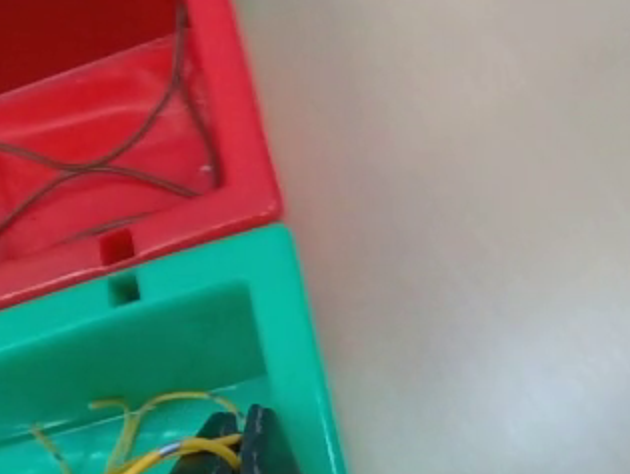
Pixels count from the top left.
I'd like the distance from the camera to the surface at (73, 361). (Unit: centimetres) Answer in a sentence. Relative to the camera, the surface at (73, 361) sits at a depth of 17.3 centimeters.
I'd like the distance from the camera to the surface at (201, 413). (Unit: centimetres) Answer in a sentence. Relative to the camera, the surface at (201, 413) sits at a depth of 21.9 centimeters.
I'd like the distance from the camera to the surface at (107, 363). (Unit: centimetres) Answer in a sentence. Relative to the camera, the surface at (107, 363) sits at a depth of 18.1 centimeters.
I'd like the distance from the camera to the surface at (101, 241). (Unit: centimetres) Answer in a sentence. Relative to the camera, the surface at (101, 241) sits at a depth of 16.2 centimeters.
I'd like the distance from the camera to the surface at (431, 271). (Unit: centimetres) Answer in a sentence. Relative to the camera, the surface at (431, 271) sits at a depth of 23.0 centimeters.
I'd like the distance from the camera to the surface at (191, 239). (Unit: centimetres) Answer in a sentence. Relative to the camera, the surface at (191, 239) sits at a depth of 16.0 centimeters.
Find the real distance, not the image one, between the surface at (73, 361) and the surface at (201, 413). (Unit: centimetres) Answer in a sentence. The estimated distance from the surface at (201, 413) to the surface at (73, 361) is 5.6 centimeters.
what is distance between the surface at (101, 241) and the surface at (625, 417)
(Unit: centimetres) Answer in a sentence. The Euclidean distance from the surface at (101, 241) to the surface at (625, 417) measures 14.1 centimeters.
